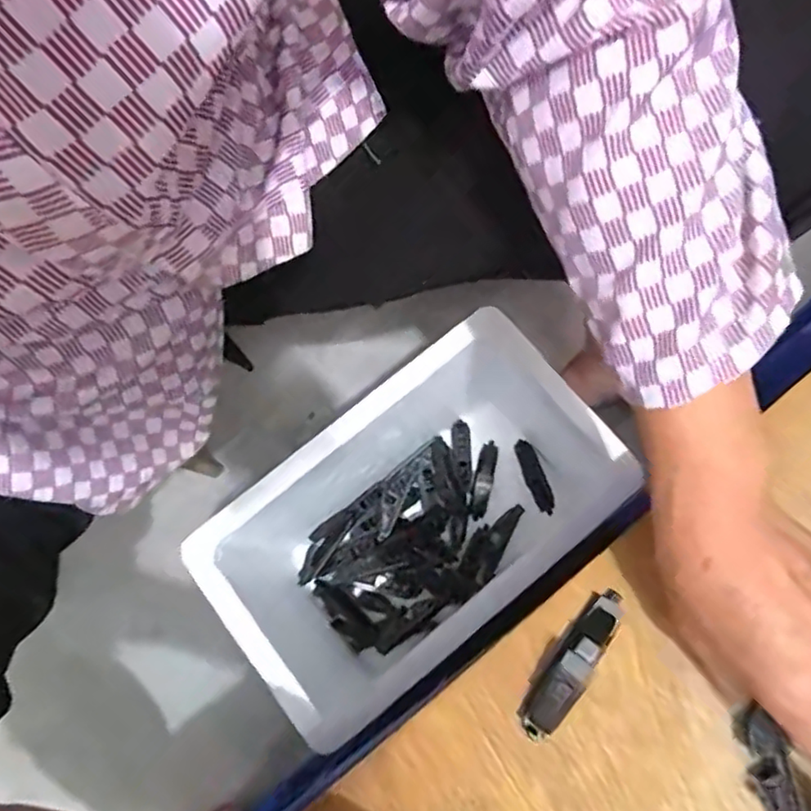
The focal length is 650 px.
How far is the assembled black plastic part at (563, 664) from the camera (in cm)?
33.4
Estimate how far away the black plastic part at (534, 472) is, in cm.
66.5
